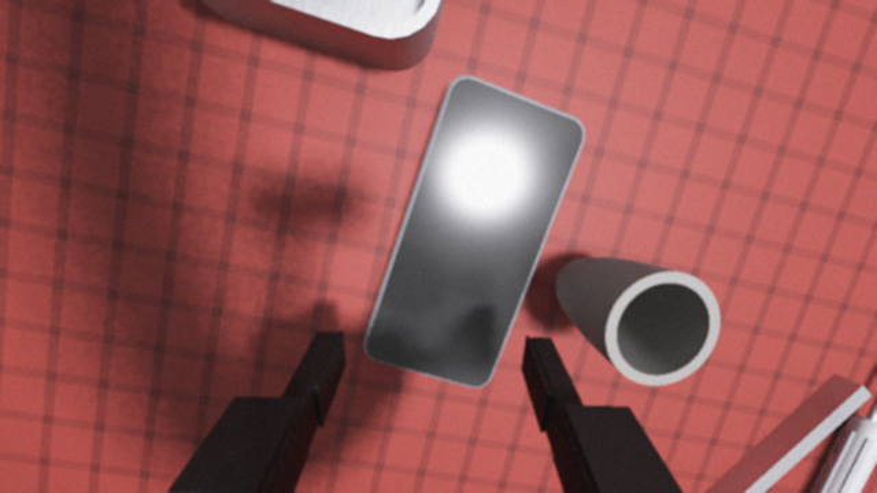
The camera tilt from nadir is 10 degrees.
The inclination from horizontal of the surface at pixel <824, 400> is 90 degrees.
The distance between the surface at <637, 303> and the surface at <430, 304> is 10 cm.
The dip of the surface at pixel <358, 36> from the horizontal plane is 89 degrees.
